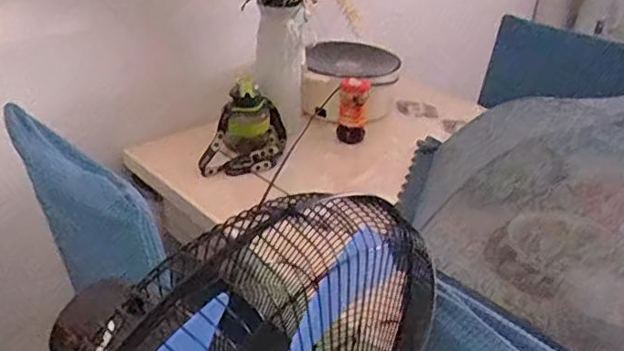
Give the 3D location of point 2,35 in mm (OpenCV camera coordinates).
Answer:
(-630, -285, 1205)

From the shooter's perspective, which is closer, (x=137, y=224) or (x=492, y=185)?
(x=137, y=224)

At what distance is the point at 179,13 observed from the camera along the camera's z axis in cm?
122.8

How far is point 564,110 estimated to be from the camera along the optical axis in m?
1.06

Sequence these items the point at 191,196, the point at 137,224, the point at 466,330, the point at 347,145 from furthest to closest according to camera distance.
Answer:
the point at 347,145
the point at 191,196
the point at 137,224
the point at 466,330

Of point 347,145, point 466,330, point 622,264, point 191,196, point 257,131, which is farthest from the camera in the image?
point 347,145

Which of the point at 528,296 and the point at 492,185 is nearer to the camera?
the point at 528,296

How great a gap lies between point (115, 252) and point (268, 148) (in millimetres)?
574

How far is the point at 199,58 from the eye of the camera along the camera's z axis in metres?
1.27

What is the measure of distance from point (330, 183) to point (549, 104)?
459 millimetres

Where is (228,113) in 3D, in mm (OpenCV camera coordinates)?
(-184, -136, 1294)

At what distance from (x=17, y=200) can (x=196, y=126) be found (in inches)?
16.84

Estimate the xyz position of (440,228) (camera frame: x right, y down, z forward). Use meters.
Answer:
(0.207, 0.085, 0.945)

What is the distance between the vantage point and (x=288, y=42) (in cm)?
139.4

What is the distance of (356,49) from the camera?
171.0 cm

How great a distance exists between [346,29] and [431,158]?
361mm

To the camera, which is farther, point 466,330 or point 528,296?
point 528,296

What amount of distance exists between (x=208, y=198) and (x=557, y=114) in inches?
26.74

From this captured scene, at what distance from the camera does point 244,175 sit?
48.93 inches

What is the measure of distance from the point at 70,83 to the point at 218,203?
426 millimetres

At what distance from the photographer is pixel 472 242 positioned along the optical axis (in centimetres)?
94.2

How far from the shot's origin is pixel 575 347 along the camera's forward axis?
31.00 inches

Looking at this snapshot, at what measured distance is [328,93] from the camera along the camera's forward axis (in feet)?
4.74
